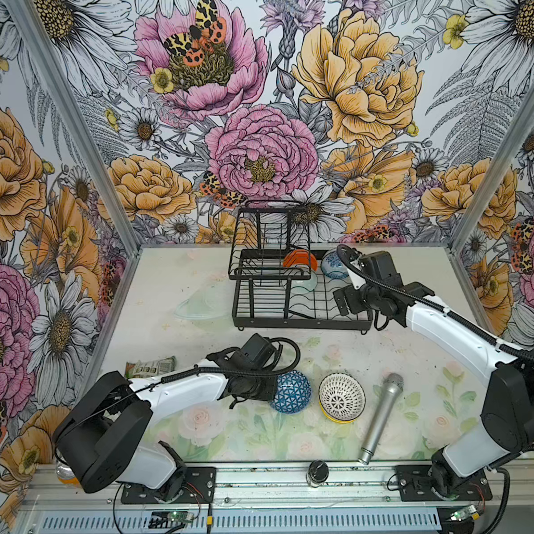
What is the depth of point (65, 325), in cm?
88.2
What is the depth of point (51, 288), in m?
0.83
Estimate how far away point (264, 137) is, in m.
0.97
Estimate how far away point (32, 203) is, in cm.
76.5
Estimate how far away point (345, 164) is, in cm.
103.1
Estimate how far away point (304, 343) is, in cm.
98.8
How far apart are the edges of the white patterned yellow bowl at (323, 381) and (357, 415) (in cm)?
11.2
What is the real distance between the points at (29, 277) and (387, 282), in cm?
78.4
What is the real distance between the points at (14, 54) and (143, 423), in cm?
81.8
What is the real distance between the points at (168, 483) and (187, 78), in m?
0.92
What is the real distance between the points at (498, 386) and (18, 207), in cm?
95.0
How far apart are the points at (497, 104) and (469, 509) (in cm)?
98.8
